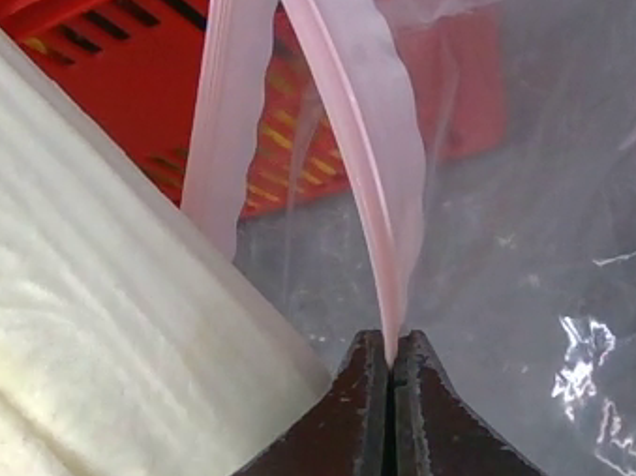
> Determine whether the point at column 109, row 223 or the point at column 310, row 223 is closer to the camera.
the point at column 109, row 223
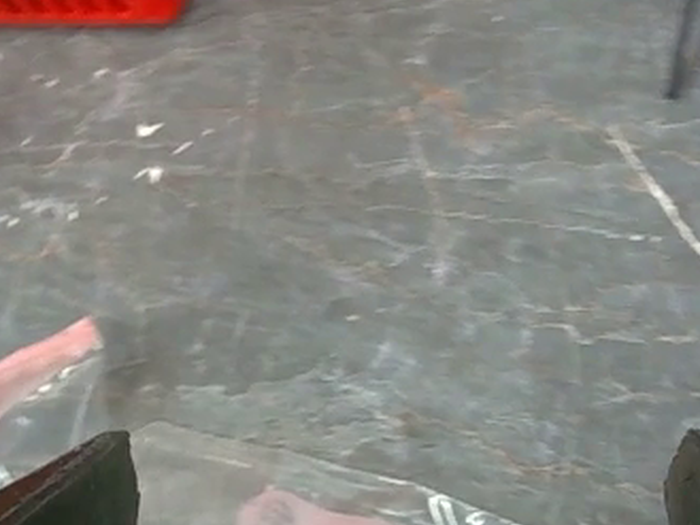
> Determine whether the point at column 360, row 117 or the point at column 654, row 411 is closer to the camera.
the point at column 654, row 411
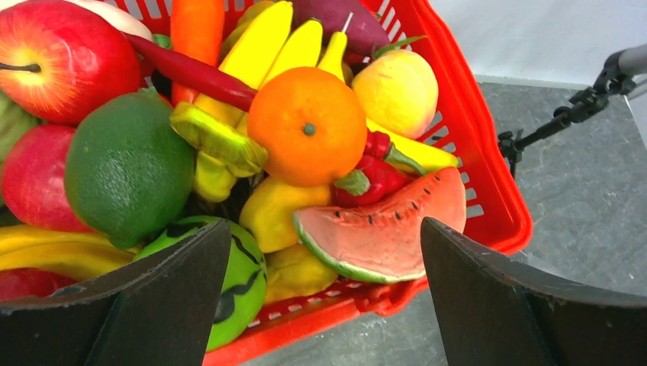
> Determine whether the point at column 96, row 242 or the point at column 206, row 315 is closer to the camera.
the point at column 206, row 315
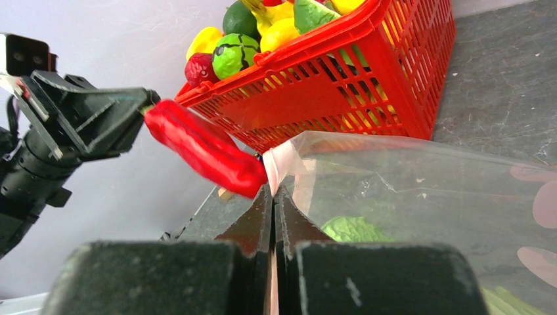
> Determine whether the point at column 300, row 62 or the point at column 272, row 216 is closer to the camera.
the point at column 272, row 216
